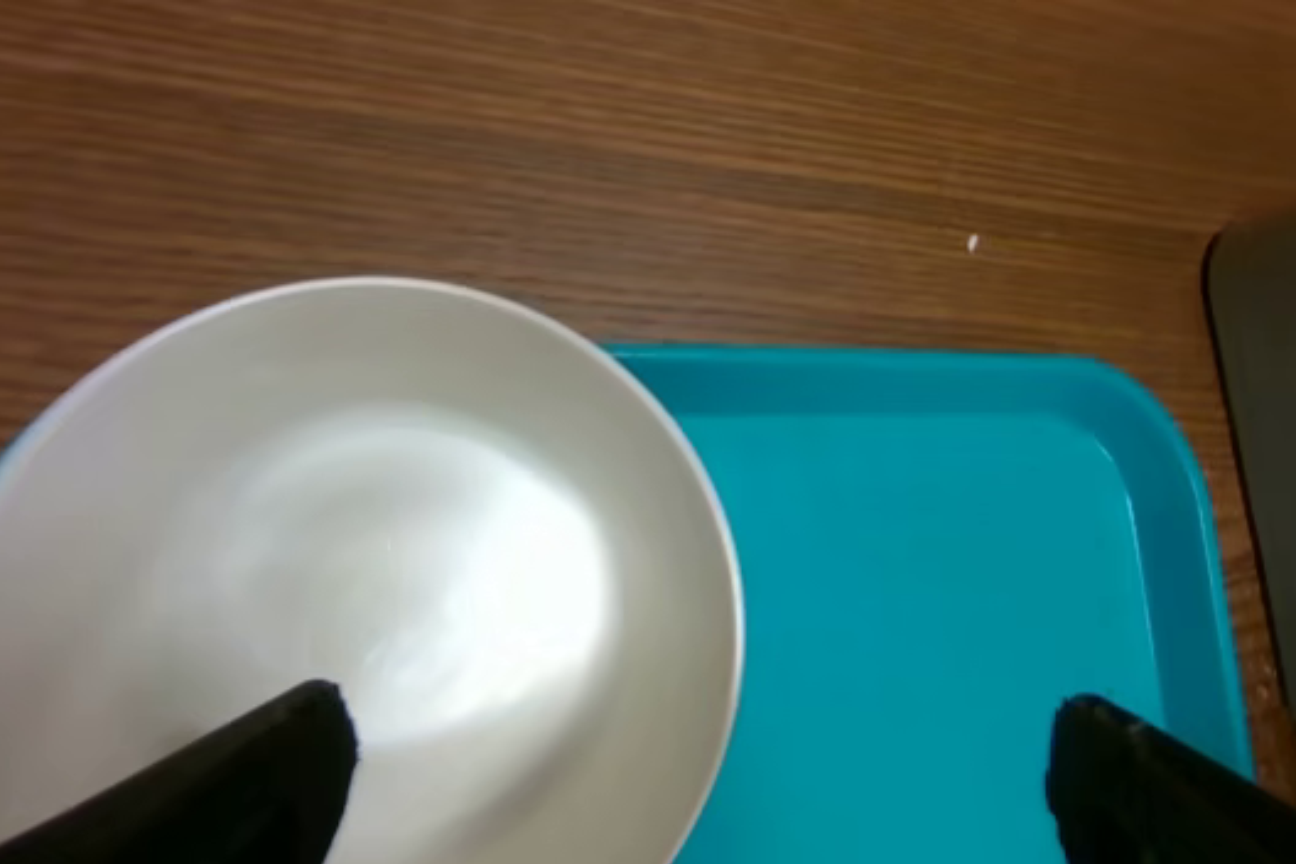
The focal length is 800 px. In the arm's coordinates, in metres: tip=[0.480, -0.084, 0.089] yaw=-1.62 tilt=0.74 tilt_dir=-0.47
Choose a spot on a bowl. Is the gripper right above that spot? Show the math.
Bowl: pixel (362, 489)
Going straight down, the gripper lands at: (572, 678)
Offset right in the image ≈ -0.044 m
Offset up in the image ≈ 0.037 m
Image right, in the arm's axes = (cos(yaw), sin(yaw)) = (cos(-1.62), sin(-1.62)) = (-0.049, -0.999)
Image up, in the arm's axes = (-sin(yaw), cos(yaw)) = (0.999, -0.049)
Move = offset right × image right + offset up × image up = -0.044 × (-0.049, -0.999) + 0.037 × (0.999, -0.049) = (0.039, 0.042) m
New position = tip + move = (0.480, -0.084) + (0.039, 0.042) = (0.519, -0.042) m
Distance to move = √(0.039² + 0.042²) = 0.057 m
Lined up (within 0.02 m)? 0.057 ≥ 0.02, so no
